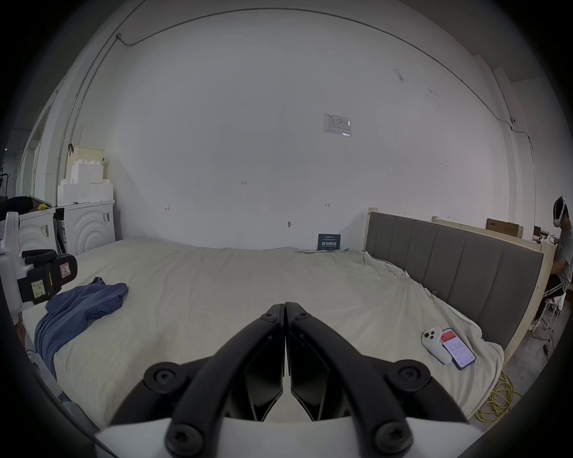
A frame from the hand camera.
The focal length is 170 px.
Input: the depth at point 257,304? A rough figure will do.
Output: 0.53 m
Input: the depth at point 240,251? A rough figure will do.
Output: 1.08 m
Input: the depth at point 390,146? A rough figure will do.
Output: 1.17 m
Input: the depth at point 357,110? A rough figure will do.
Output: 1.10 m
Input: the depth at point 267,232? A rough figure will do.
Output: 1.23 m
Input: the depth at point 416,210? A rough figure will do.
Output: 1.28 m
